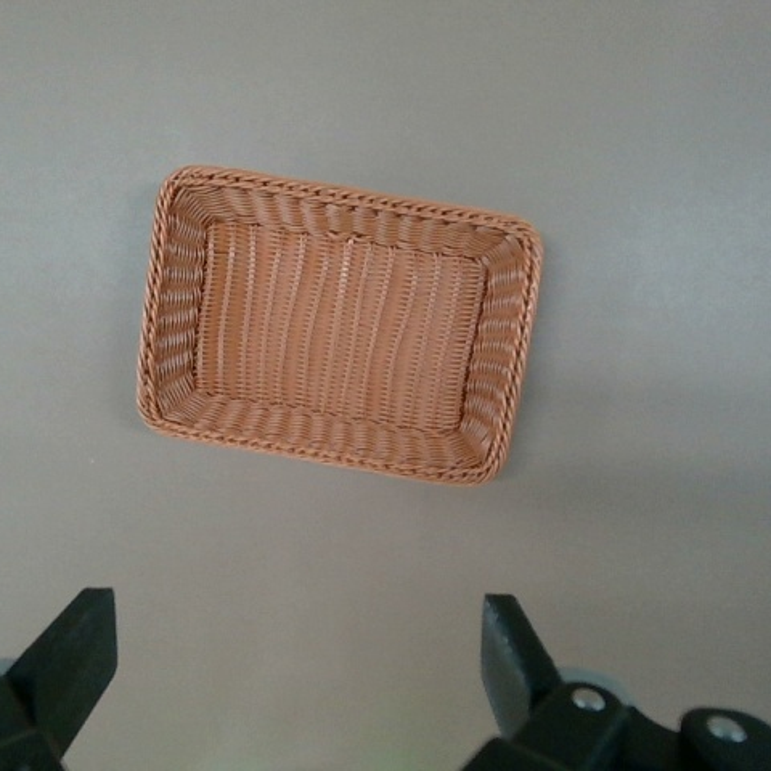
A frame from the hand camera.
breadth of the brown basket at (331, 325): 13.5 inches.
